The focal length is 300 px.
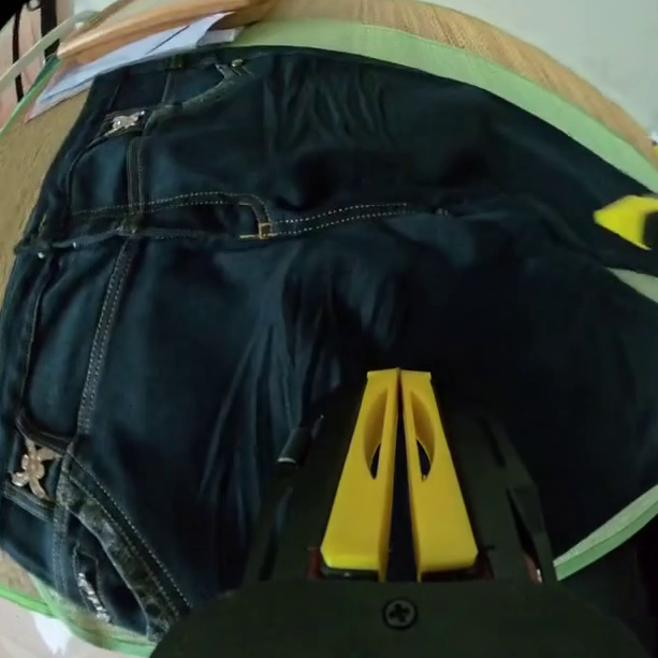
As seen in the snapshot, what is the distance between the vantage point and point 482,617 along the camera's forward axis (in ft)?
0.104

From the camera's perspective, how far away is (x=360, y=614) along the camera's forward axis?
0.125 feet

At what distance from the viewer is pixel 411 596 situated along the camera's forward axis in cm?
3.9

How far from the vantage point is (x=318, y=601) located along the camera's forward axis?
0.137ft

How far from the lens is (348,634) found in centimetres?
3.5

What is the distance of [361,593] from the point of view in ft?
0.138

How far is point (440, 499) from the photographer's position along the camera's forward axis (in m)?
0.063

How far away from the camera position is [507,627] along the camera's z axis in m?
0.028
